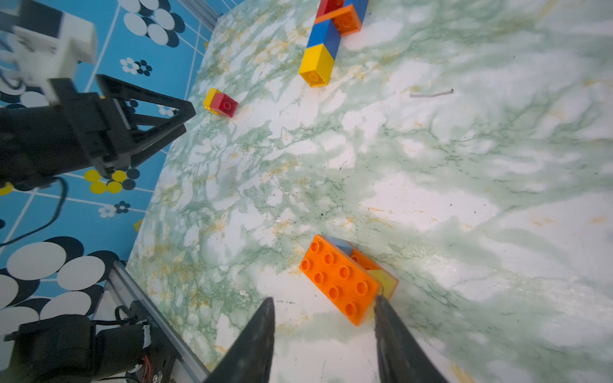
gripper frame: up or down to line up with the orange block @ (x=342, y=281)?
Down.
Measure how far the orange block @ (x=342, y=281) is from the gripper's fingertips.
Approx. 6.9cm.
